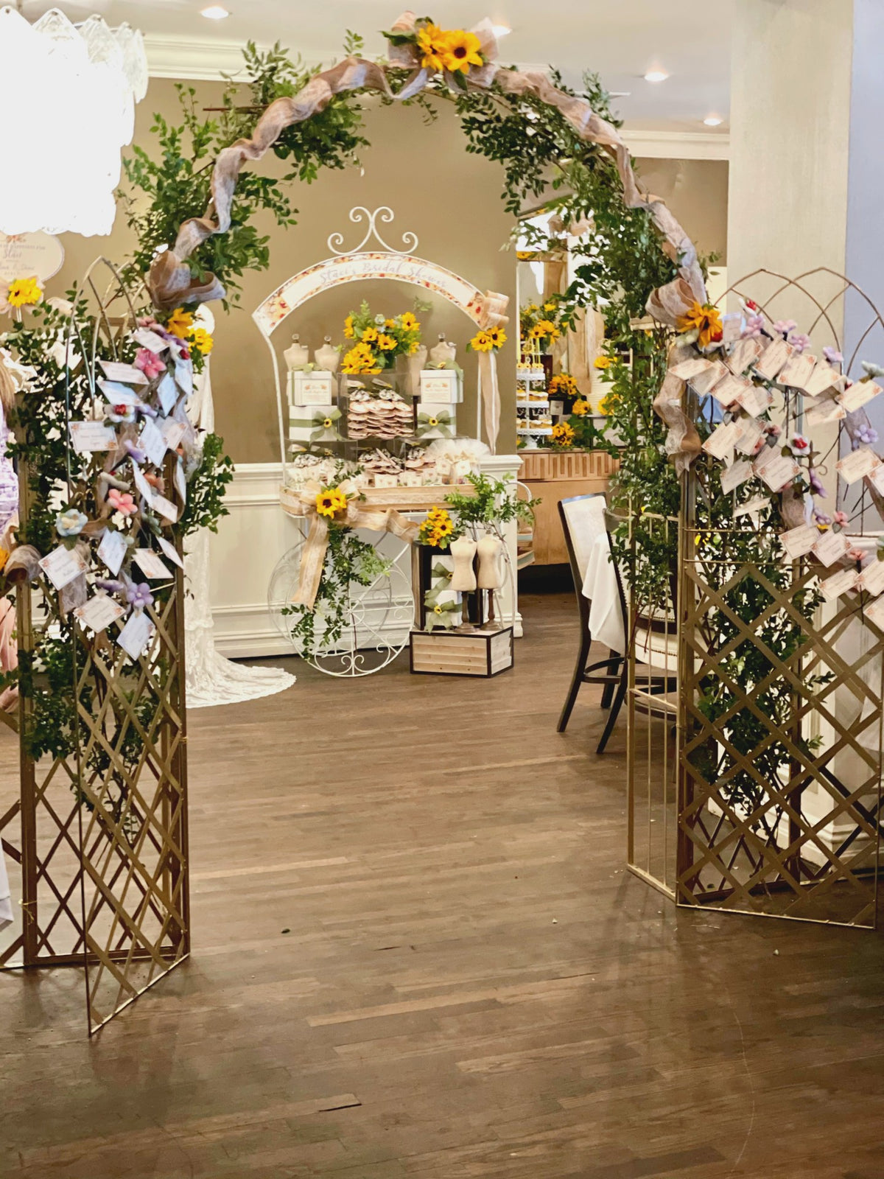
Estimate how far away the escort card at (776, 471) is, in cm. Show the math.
Endpoints: (760, 451), (789, 482)
Real size ~ 10.2 cm
Size in the image = sqrt((789 - 760)**2 + (482 - 451)**2) = 42 px
Focal length ~ 1320 px
Depth = focal length * real size / size in the image = 1320 * 10.2 / 42 = 320.6 cm
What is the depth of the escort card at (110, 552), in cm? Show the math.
Endpoints: (119, 532), (107, 567)
Real size ~ 7.8 cm
Size in the image = sqrt((119 - 107)**2 + (567 - 532)**2) = 37 px
Depth = focal length * real size / size in the image = 1320 * 7.8 / 37 = 278.3 cm
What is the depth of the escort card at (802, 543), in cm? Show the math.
Endpoints: (783, 549), (819, 531)
Real size ~ 9.7 cm
Size in the image = sqrt((819 - 783)**2 + (549 - 531)**2) = 40 px
Depth = focal length * real size / size in the image = 1320 * 9.7 / 40 = 320.1 cm
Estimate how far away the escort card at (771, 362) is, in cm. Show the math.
Endpoints: (786, 341), (761, 374)
Real size ~ 9.9 cm
Size in the image = sqrt((786 - 761)**2 + (374 - 341)**2) = 41 px
Depth = focal length * real size / size in the image = 1320 * 9.9 / 41 = 318.7 cm
